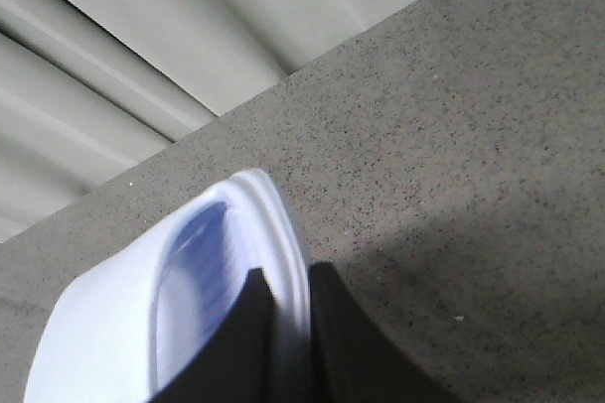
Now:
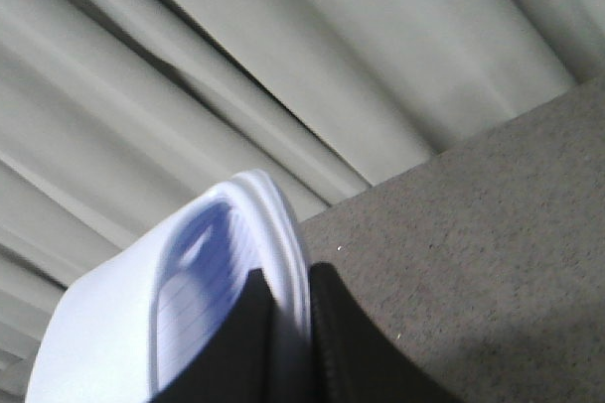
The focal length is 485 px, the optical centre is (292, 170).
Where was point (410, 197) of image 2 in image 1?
[257, 128]
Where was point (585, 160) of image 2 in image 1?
[435, 78]
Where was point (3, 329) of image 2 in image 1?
out of view
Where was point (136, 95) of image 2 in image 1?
out of view
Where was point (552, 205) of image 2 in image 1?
[400, 133]
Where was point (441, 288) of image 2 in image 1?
hidden
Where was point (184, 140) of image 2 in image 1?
out of view
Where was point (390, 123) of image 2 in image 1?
[228, 40]
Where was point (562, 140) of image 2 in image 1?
[413, 56]
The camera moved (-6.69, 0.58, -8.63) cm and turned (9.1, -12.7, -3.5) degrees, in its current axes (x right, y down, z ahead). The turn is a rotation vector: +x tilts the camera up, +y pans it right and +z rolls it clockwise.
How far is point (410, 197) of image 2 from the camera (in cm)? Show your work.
Same point in image 1: (257, 128)
Lens distortion: small
Without the rotation = (257, 128) rotated by (-9.1, 12.7, 3.5) degrees = (366, 207)
Parallax in x = 366 - 410 = -44 px
Pixels from centre = 366 - 292 = 74 px
Depth = (focal length * move right - pixels from centre * move ahead) / parallax = (485 * (-6.69) - 74 * (-8.63)) / (-44) = (-3244.65 - (-638.62)) / (-44) = -2606.03 / (-44) = 59.2 cm
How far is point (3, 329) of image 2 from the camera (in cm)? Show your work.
Same point in image 1: out of view, so can't triangulate
Depth ~ 117.6 cm
